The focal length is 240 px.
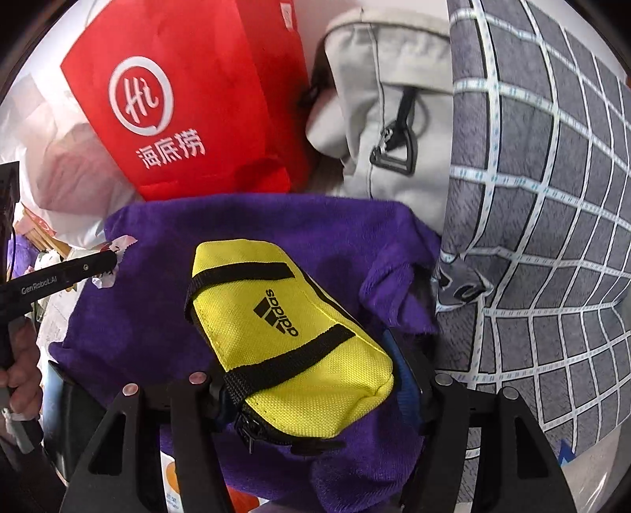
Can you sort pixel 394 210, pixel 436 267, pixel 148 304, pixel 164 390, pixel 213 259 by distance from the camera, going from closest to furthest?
pixel 164 390
pixel 213 259
pixel 436 267
pixel 394 210
pixel 148 304

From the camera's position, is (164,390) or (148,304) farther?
(148,304)

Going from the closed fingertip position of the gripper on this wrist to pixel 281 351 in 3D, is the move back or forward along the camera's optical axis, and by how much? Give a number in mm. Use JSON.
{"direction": "back", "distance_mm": 49}

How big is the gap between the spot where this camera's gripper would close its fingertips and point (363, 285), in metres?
0.048

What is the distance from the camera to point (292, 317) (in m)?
0.093

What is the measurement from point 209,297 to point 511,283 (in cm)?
16.2

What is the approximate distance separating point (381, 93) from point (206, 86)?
0.125 m

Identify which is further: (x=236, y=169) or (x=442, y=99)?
(x=236, y=169)

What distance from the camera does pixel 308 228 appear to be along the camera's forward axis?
191mm

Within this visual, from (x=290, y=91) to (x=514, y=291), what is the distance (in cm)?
23.0

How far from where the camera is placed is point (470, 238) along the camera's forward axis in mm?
103

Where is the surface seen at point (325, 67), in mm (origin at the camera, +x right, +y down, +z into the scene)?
(5, -176, 159)

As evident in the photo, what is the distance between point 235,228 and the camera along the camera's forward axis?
0.208 m

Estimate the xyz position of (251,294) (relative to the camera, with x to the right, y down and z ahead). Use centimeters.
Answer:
(-2.7, 1.0, 9.2)

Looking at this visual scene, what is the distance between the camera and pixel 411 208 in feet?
0.544

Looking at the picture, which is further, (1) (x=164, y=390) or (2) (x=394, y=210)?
(2) (x=394, y=210)

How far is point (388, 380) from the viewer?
0.081 m

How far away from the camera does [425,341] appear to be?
0.404 ft

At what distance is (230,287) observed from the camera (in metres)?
0.090

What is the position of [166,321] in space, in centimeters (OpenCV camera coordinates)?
(-13.6, 4.7, 18.0)

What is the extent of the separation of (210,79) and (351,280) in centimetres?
18.1

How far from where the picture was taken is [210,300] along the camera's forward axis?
8.3cm

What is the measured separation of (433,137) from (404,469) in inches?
7.58

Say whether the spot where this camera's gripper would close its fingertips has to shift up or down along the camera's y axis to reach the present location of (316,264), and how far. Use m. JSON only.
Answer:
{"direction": "up", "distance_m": 0.039}

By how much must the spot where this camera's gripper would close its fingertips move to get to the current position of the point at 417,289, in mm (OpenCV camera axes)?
(56, -24, 6)

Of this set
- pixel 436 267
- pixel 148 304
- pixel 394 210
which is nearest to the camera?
pixel 436 267

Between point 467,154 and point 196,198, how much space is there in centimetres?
22.6
